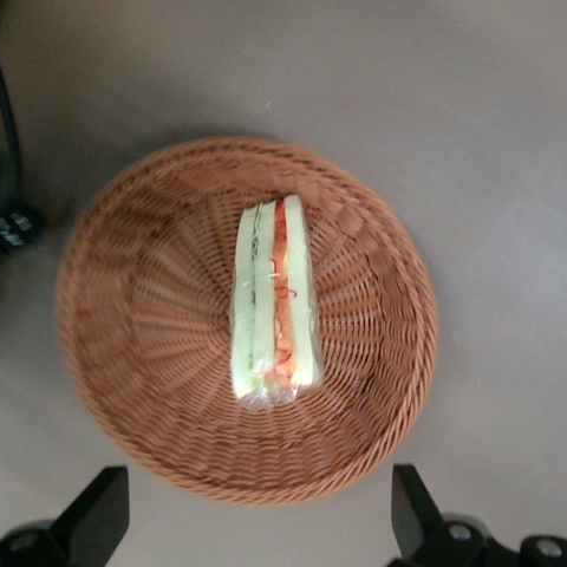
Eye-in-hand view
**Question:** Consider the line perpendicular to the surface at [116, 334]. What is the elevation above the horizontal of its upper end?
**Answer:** About 43 deg.

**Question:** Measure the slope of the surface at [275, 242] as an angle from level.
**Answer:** About 46 deg.

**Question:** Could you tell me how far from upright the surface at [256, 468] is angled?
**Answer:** About 39 deg.

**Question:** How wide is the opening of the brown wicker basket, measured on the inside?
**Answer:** About 0.268 m.

